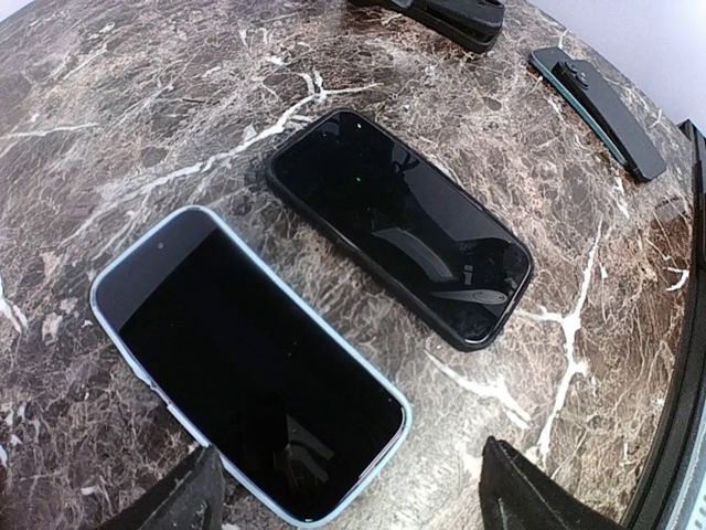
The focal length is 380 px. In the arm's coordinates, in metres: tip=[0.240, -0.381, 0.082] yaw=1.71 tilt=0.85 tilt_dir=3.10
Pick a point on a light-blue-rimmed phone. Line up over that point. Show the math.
Light-blue-rimmed phone: pixel (248, 359)
Spot straight below the gripper: (324, 453)
Error right in the image ~ -0.033 m
Error up in the image ~ 0.039 m
Image right, in the arm's axes = (cos(yaw), sin(yaw)) = (cos(1.71), sin(1.71)) = (-0.139, 0.990)
Image up, in the arm's axes = (-sin(yaw), cos(yaw)) = (-0.990, -0.139)
Move = error right * image right + error up * image up = -0.033 * (-0.139, 0.990) + 0.039 * (-0.990, -0.139) = (-0.034, -0.038) m
Target = tip + move = (0.240, -0.381) + (-0.034, -0.038) = (0.206, -0.419) m
Length of the move = sqrt((-0.034)**2 + (-0.038)**2) = 0.051 m
Lined up before moving (within 0.02 m)? 0.051 >= 0.02, so no
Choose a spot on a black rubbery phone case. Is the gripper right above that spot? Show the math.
Black rubbery phone case: pixel (276, 177)
Spot straight below the gripper: (324, 453)
Error right in the image ~ -0.026 m
Error up in the image ~ 0.134 m
Image right, in the arm's axes = (cos(yaw), sin(yaw)) = (cos(1.71), sin(1.71)) = (-0.139, 0.990)
Image up, in the arm's axes = (-sin(yaw), cos(yaw)) = (-0.990, -0.139)
Move = error right * image right + error up * image up = -0.026 * (-0.139, 0.990) + 0.134 * (-0.990, -0.139) = (-0.129, -0.044) m
Target = tip + move = (0.240, -0.381) + (-0.129, -0.044) = (0.111, -0.425) m
Length of the move = sqrt((-0.129)**2 + (-0.044)**2) = 0.136 m
Lined up (within 0.02 m)? 0.136 >= 0.02, so no
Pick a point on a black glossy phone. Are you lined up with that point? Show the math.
Black glossy phone: pixel (397, 221)
Spot straight below the gripper: (324, 453)
Error right in the image ~ 0.038 m
Error up in the image ~ 0.112 m
Image right, in the arm's axes = (cos(yaw), sin(yaw)) = (cos(1.71), sin(1.71)) = (-0.139, 0.990)
Image up, in the arm's axes = (-sin(yaw), cos(yaw)) = (-0.990, -0.139)
Move = error right * image right + error up * image up = 0.038 * (-0.139, 0.990) + 0.112 * (-0.990, -0.139) = (-0.116, 0.022) m
Target = tip + move = (0.240, -0.381) + (-0.116, 0.022) = (0.124, -0.359) m
Length of the move = sqrt((-0.116)**2 + 0.022**2) = 0.118 m
Lined up (within 0.02 m)? 0.118 >= 0.02, so no
